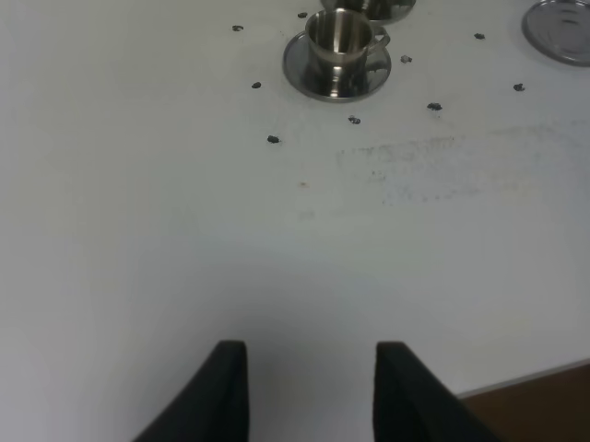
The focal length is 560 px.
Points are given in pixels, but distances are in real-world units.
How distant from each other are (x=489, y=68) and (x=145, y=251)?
0.33 metres

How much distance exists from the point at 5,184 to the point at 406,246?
0.29 m

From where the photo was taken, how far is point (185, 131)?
0.44 meters

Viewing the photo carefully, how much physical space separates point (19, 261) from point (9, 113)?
0.461 ft

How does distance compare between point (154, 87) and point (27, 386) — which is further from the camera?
point (154, 87)

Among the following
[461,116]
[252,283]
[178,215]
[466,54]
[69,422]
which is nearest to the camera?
[69,422]

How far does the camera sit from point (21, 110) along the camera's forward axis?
0.44 m

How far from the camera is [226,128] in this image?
1.452 ft

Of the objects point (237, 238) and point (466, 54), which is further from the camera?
point (466, 54)

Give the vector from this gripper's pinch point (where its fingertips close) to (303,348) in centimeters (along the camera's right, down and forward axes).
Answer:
(-0.1, 4.6, 21.8)

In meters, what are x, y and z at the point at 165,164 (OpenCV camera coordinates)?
(-0.101, -0.045, 0.419)

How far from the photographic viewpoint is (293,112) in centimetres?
45.6

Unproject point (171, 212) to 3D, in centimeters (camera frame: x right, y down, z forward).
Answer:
(-9.0, -0.8, 39.4)

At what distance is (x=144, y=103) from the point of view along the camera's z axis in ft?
1.49

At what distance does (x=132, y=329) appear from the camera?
34.4 cm

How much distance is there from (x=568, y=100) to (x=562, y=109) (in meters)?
0.01

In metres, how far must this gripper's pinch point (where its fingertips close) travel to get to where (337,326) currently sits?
0.23

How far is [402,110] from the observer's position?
46.1 cm

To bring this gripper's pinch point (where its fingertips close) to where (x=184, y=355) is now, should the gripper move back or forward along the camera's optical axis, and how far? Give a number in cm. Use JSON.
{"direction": "forward", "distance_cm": 21.2}

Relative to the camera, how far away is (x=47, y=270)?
0.36 m

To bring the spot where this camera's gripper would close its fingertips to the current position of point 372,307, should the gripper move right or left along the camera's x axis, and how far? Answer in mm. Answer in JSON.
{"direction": "right", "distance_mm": 43}

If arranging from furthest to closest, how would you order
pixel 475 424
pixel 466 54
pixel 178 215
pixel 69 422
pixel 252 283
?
1. pixel 466 54
2. pixel 178 215
3. pixel 252 283
4. pixel 69 422
5. pixel 475 424

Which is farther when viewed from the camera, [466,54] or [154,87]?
[466,54]

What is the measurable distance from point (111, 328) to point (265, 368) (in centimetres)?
9.8

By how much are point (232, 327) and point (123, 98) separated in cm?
22.4

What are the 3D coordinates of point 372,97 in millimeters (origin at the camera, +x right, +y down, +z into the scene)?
(61, -106, 468)

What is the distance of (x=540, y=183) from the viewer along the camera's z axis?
421 mm
